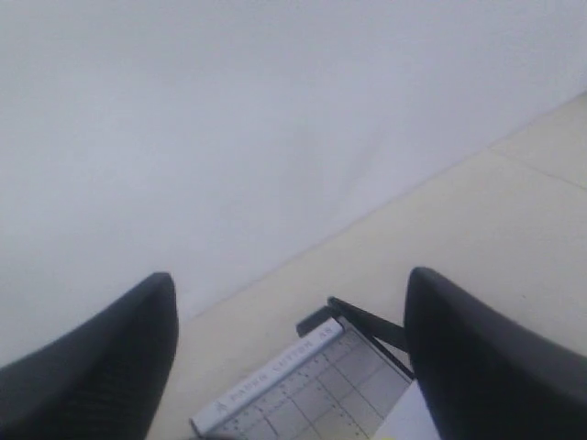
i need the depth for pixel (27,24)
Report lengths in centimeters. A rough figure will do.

32 cm

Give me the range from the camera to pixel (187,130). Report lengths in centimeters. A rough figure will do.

42 cm

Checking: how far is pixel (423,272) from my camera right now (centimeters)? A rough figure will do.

11 cm

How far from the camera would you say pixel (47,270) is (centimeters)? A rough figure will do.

41 cm

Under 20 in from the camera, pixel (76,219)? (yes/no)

Yes

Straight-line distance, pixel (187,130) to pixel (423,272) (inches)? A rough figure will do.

14 in

